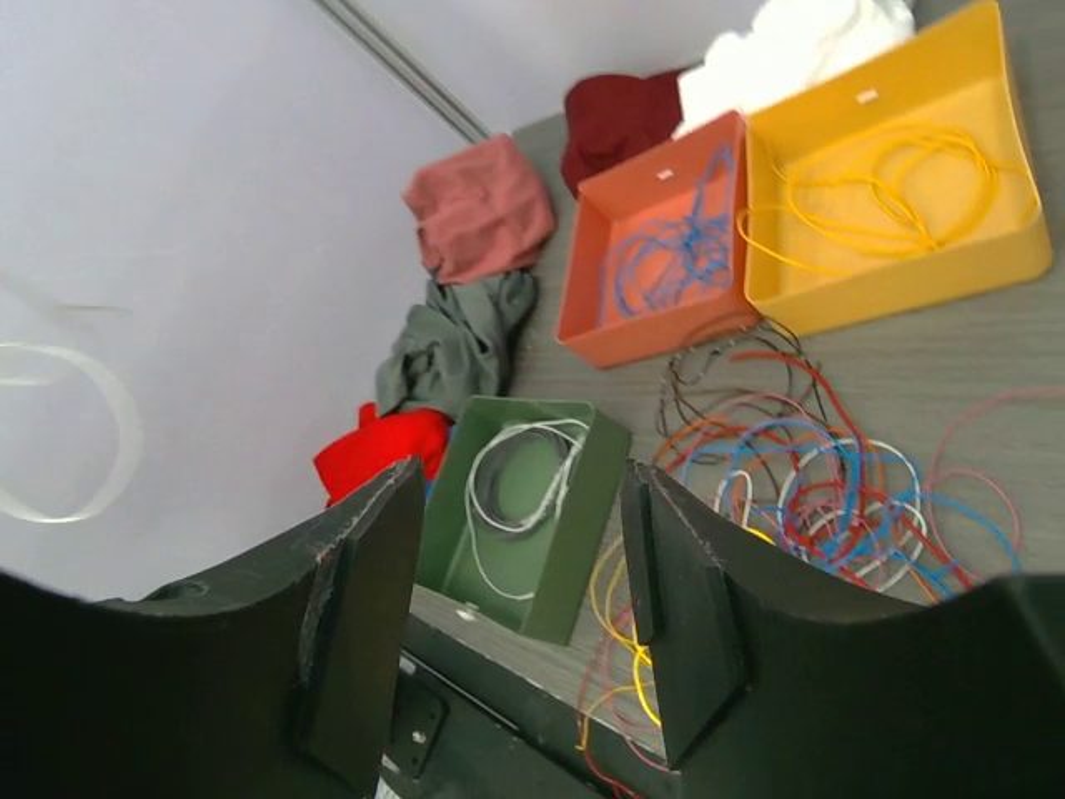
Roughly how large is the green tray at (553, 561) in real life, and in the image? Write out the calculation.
Real size ≈ 21.1 cm
Edges: (484, 615), (553, 401)
Size in the image = √((553 - 484)² + (615 - 401)²) = 225 px
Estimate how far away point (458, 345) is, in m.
0.71
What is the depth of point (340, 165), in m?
0.90
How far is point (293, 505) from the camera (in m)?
0.89
